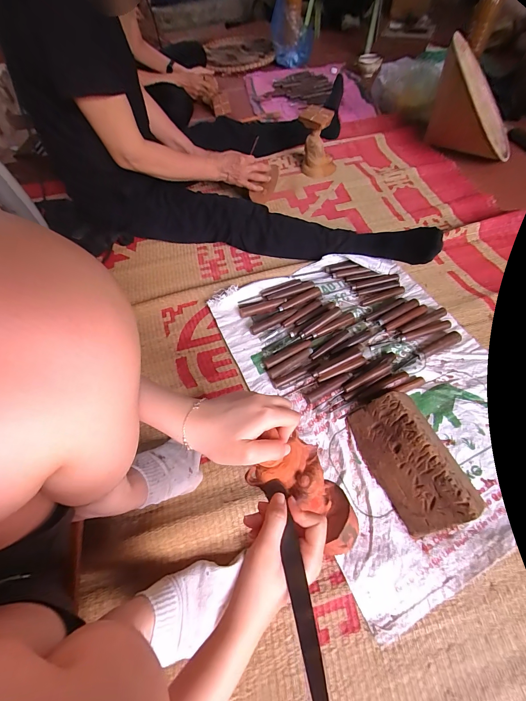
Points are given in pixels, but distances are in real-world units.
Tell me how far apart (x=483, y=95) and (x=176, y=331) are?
1.37 meters

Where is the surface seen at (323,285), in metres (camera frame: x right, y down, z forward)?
(0.151, -0.161, 0.738)

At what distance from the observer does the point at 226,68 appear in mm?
1468

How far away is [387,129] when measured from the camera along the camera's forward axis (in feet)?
3.83

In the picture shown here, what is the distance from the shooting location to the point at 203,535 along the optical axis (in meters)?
0.47

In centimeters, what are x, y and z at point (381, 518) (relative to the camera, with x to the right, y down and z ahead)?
(18.9, 26.8, 47.3)

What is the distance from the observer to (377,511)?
0.48 metres

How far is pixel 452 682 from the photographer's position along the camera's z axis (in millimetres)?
384

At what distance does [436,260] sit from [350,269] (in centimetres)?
23.3

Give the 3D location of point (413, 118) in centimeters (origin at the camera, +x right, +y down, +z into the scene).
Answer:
(59.7, -91.8, 116.6)

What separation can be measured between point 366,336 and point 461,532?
36.8 centimetres

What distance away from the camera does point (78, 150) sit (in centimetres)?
67.2

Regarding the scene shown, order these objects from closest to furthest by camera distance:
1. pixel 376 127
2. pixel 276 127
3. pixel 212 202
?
pixel 212 202 → pixel 276 127 → pixel 376 127

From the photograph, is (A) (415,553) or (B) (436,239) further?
(B) (436,239)

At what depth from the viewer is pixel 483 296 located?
69.1 cm

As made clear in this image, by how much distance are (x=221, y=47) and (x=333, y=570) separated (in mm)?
2252

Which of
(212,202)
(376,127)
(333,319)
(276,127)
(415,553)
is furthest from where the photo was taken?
(376,127)

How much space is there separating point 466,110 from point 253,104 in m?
0.85

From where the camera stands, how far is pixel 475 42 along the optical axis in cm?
120.3

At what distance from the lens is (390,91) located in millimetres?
1154

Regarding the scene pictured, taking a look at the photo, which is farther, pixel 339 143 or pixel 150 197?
pixel 339 143

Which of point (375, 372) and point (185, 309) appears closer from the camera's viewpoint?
point (375, 372)

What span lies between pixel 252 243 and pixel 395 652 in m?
0.82
